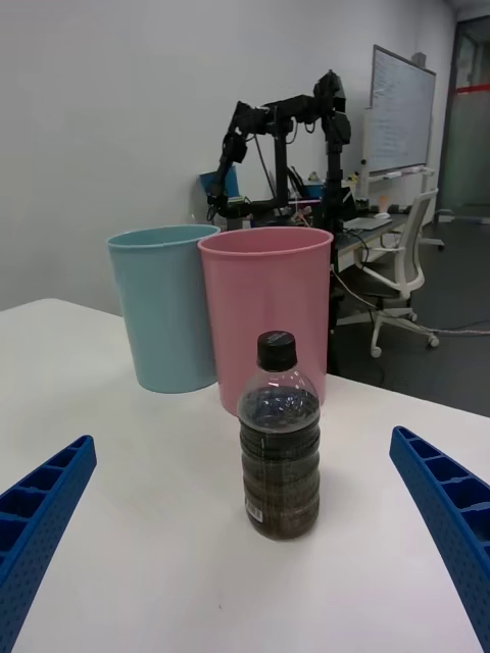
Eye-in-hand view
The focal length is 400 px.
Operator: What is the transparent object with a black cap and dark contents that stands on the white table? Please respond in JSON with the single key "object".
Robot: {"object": "bottle"}
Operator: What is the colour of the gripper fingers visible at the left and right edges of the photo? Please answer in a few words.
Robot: Dark blue.
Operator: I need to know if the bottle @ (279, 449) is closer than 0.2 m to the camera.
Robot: no
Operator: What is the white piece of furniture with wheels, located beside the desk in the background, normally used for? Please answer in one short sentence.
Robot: It is normally used for sitting on.
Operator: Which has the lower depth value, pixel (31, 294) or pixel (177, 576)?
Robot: pixel (177, 576)
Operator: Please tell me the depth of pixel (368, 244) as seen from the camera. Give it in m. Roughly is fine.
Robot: 2.2 m
